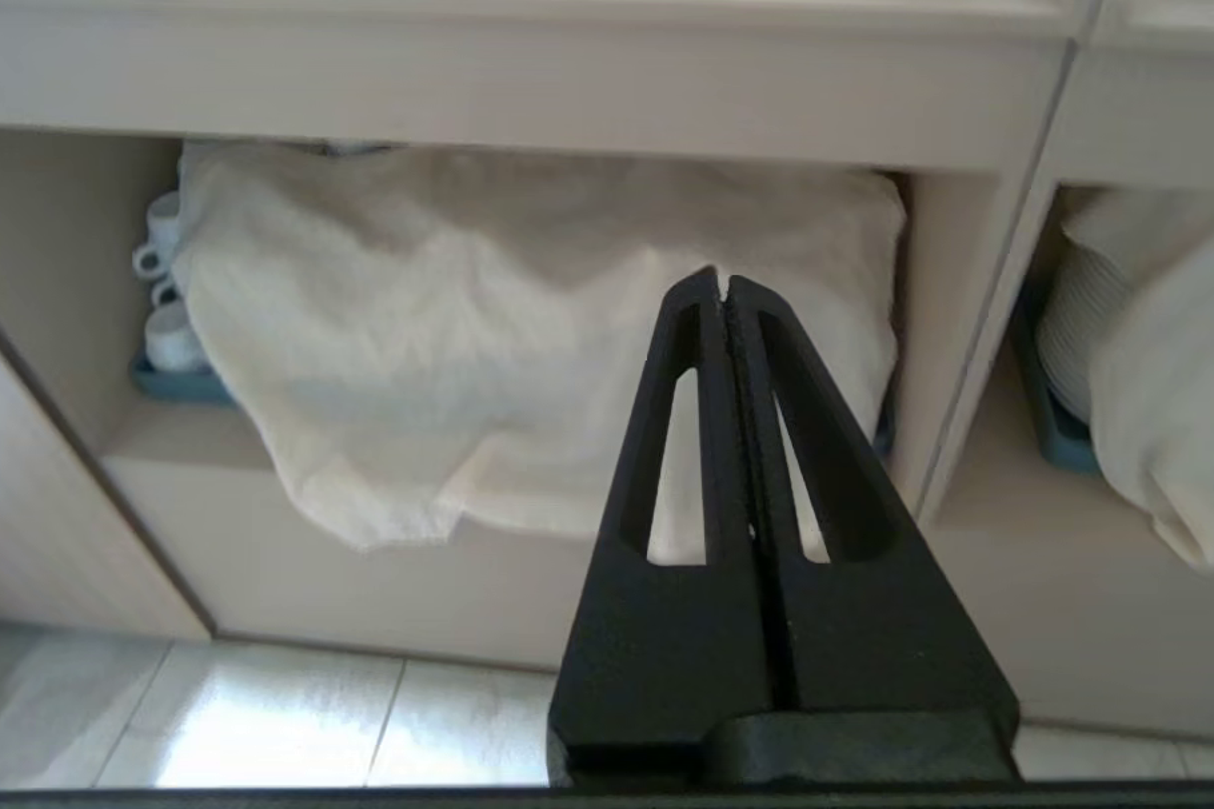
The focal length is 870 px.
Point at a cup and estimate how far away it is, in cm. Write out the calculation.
Position in the image: (175, 353)
Opposite edges: (157, 309), (182, 372)
Size in pixels = sqrt((182 - 157)**2 + (372 - 309)**2) = 68 px
Actual size ~ 7.2 cm
Distance from the camera = focal length * actual size / size in pixels = 870 * 7.2 / 68 = 92.1 cm
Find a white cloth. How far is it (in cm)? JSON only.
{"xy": [424, 286], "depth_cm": 82.1}
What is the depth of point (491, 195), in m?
0.831
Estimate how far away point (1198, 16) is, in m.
0.470
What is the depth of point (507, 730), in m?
1.070
